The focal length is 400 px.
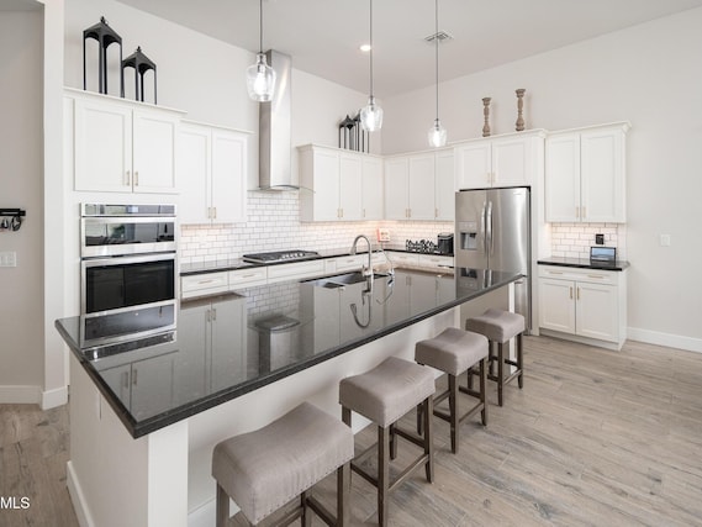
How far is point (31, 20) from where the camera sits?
303 centimetres

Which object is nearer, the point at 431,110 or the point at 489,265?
the point at 489,265

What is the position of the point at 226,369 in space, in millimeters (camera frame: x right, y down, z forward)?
(-413, 351, 1303)

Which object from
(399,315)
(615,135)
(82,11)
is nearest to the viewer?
(399,315)

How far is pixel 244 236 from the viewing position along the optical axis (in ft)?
16.6

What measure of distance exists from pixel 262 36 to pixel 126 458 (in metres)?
4.53

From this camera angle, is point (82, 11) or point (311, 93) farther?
point (311, 93)

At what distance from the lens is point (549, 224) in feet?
17.4

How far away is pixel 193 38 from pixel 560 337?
5565 millimetres

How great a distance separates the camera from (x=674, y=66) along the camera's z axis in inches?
175

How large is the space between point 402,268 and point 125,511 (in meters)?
3.24

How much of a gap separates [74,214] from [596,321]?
17.4 ft

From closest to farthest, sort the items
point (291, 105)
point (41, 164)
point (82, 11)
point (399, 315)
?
1. point (399, 315)
2. point (41, 164)
3. point (82, 11)
4. point (291, 105)

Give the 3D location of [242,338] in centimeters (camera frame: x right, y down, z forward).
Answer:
(-45, 31, 162)

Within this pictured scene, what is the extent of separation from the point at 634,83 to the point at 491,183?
1834 mm

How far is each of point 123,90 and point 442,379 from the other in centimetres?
403

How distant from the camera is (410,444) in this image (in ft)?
8.49

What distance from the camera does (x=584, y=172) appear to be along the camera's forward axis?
4.80 metres

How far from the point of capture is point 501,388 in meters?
3.12

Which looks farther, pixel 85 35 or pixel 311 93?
pixel 311 93

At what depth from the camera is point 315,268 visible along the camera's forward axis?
205 inches

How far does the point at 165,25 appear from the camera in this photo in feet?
13.9

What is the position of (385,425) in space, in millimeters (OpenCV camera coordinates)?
(154, 728, 1804)
